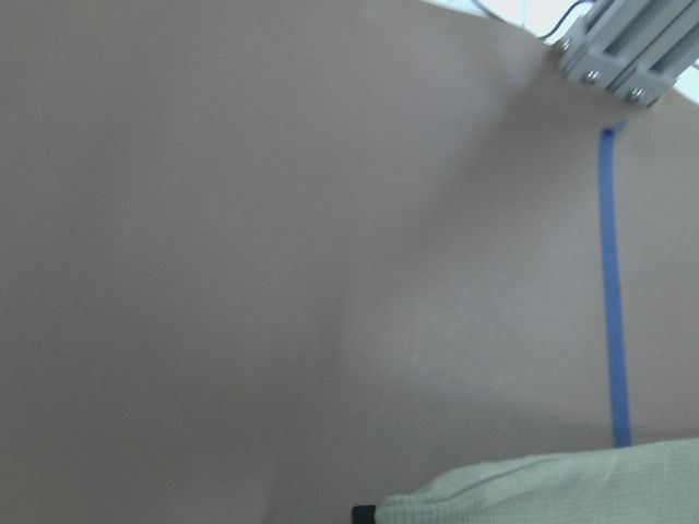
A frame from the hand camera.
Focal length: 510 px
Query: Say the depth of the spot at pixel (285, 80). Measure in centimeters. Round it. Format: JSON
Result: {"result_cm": 26}
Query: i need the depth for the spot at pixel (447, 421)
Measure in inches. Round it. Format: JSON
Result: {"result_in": 8}
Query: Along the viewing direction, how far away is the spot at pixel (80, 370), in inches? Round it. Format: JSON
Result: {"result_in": 7}
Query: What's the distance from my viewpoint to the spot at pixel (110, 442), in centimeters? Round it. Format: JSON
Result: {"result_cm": 18}
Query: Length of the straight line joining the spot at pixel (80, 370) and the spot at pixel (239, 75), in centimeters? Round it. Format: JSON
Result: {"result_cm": 16}
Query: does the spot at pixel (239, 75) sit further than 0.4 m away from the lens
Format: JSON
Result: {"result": false}
